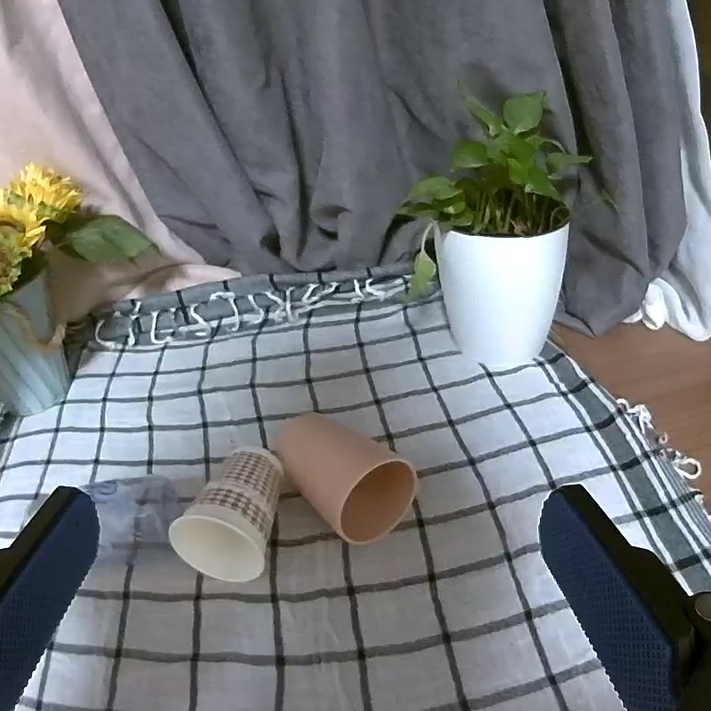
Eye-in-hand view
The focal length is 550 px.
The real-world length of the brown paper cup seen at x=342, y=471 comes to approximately 119 millimeters.
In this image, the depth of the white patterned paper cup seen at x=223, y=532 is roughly 360 millimeters.
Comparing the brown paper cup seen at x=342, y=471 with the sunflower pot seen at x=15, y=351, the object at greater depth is the sunflower pot.
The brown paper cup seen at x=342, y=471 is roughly 65 millimeters across.
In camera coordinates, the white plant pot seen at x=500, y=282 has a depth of 496 millimeters.
